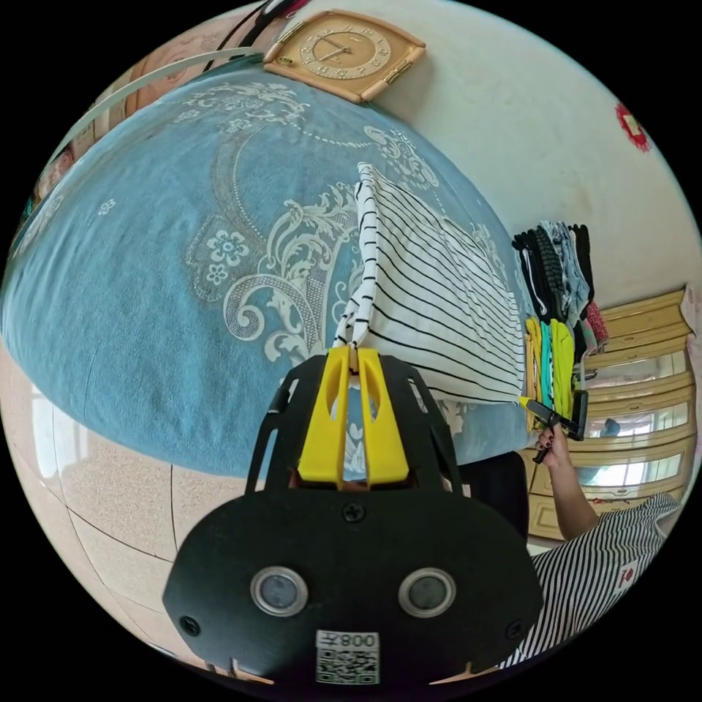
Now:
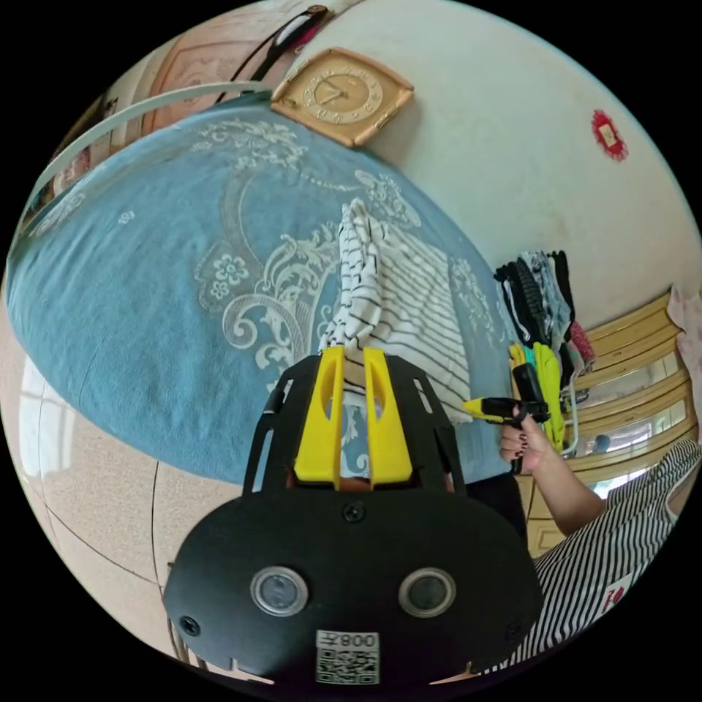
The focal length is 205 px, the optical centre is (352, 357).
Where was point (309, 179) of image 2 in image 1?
[313, 136]
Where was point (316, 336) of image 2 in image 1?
[332, 319]
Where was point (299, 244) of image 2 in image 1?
[306, 210]
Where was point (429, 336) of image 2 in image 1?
[447, 311]
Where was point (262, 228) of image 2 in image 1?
[262, 195]
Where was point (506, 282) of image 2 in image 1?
[525, 251]
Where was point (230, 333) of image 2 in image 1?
[234, 324]
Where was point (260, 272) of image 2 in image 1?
[263, 247]
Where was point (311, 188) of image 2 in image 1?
[317, 145]
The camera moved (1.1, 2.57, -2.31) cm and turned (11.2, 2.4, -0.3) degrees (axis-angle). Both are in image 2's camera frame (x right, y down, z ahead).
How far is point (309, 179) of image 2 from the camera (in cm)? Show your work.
In image 1: (313, 136)
Lens distortion: too large to triangulate
Depth by eye ~ 32.5 cm
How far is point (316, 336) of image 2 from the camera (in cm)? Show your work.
In image 1: (332, 319)
Lens distortion: small
Corrected for the turn = (332, 319) rotated by (-11.2, -2.4, 0.3) degrees = (324, 359)
Parallax in y = 359 - 336 = 23 px
Pixels from centre = 359 - 357 = 2 px
Depth = (focal length * move down - pixels from centre * move ahead) / parallax = (205 * 2.57 - 2 * (-2.31)) / 23 = (526.85 - (-4.62)) / 23 = 531.47 / 23 = 23.1 cm
